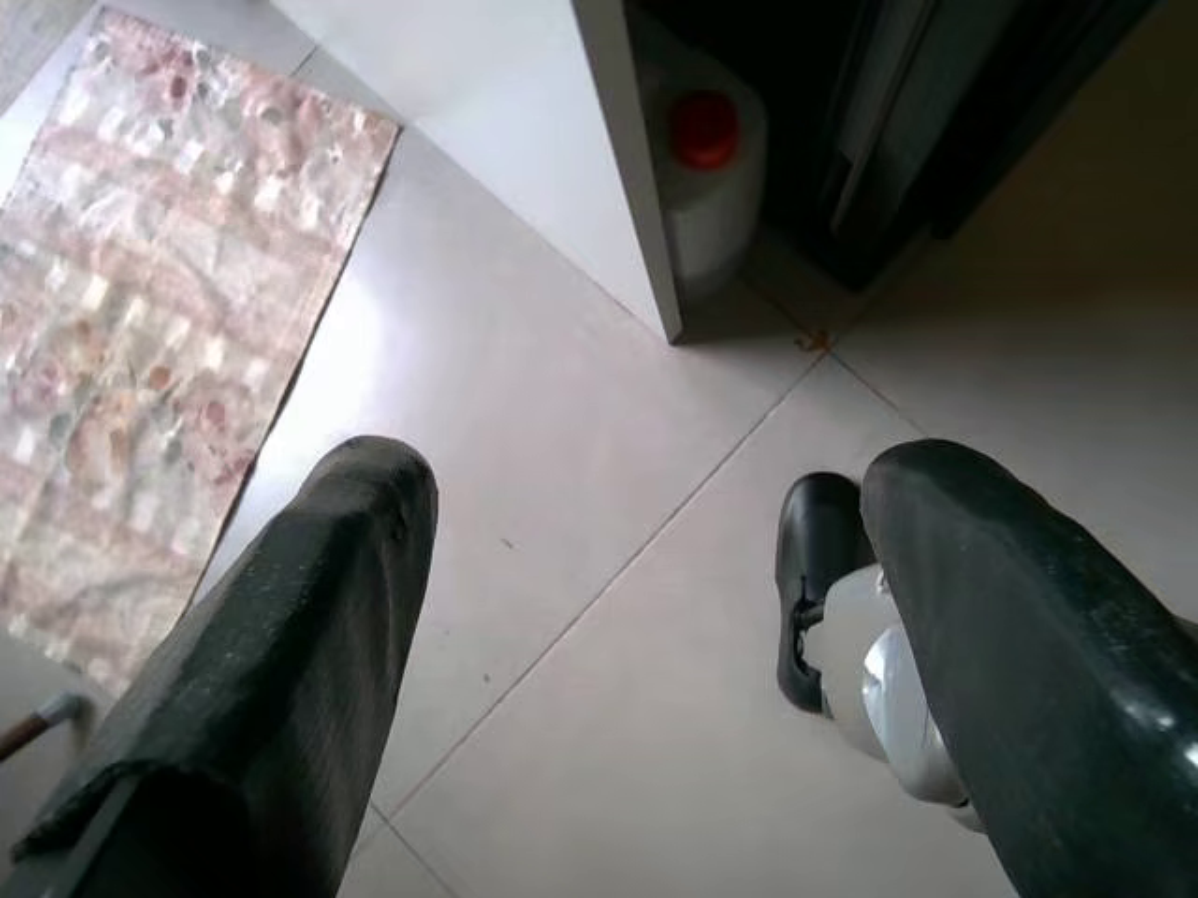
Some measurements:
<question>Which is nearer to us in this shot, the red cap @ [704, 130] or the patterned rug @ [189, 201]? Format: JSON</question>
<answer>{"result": "red cap"}</answer>
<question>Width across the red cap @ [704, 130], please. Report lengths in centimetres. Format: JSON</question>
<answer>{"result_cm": 4.1}</answer>
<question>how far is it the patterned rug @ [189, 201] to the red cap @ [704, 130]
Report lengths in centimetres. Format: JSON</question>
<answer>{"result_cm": 57.8}</answer>
